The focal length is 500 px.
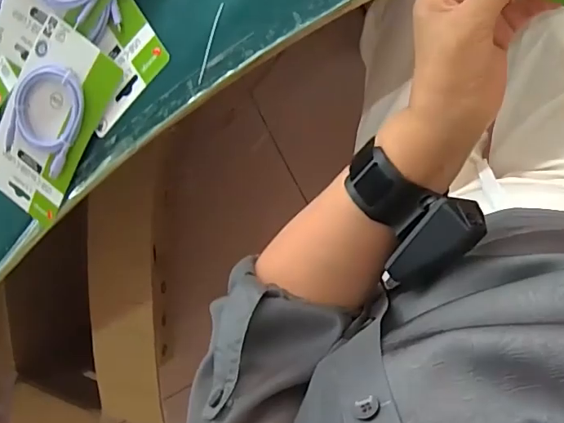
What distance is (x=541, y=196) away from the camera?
0.397 m

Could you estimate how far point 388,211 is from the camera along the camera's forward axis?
30.4 centimetres

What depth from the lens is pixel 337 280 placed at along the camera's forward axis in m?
0.345

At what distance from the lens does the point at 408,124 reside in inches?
11.25

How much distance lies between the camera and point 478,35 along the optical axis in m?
0.247

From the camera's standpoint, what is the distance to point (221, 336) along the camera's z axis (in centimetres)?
30.7

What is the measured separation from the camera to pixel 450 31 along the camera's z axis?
0.251 metres

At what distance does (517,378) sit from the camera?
0.198m

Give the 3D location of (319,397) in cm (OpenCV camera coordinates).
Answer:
(1.4, 9.0, 23.3)

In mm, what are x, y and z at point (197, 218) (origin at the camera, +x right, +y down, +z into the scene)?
(-203, 14, 1172)

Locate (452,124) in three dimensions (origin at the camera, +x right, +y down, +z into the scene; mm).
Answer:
(98, -51, 278)

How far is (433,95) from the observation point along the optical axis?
269mm
